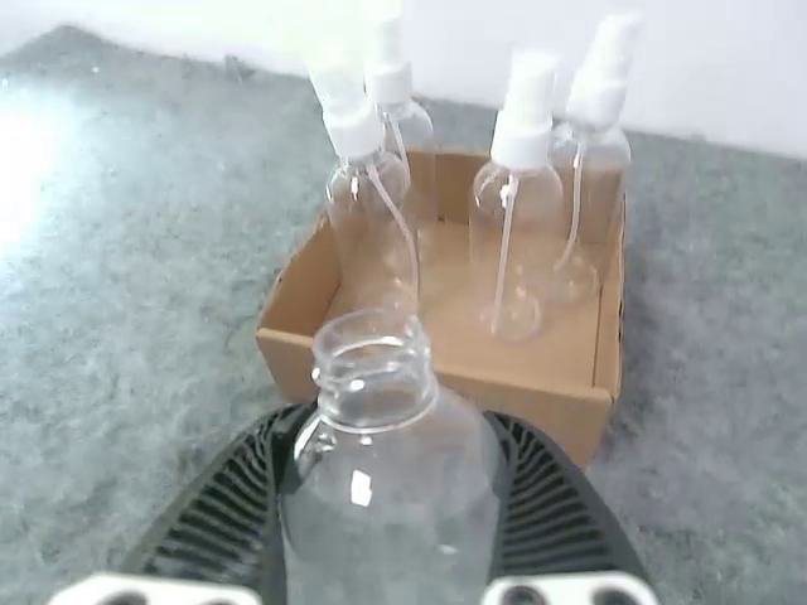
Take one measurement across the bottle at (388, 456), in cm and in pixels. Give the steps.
Actual size ≈ 4.1 cm
Opposite edges: (290, 456), (502, 456)
Size in the image = 502 − 290 = 212 px
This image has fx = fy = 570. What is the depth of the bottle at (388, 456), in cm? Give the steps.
Depth = focal length × actual size ÷ size in the image = 570 × 4.1 ÷ 212 = 11.0 cm
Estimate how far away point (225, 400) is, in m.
0.289
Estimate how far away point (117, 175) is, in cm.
41.8
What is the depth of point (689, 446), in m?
0.255
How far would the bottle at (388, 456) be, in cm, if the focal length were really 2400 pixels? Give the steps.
Depth = focal length × actual size ÷ size in the image = 2400 × 4.1 ÷ 212 = 46.4 cm
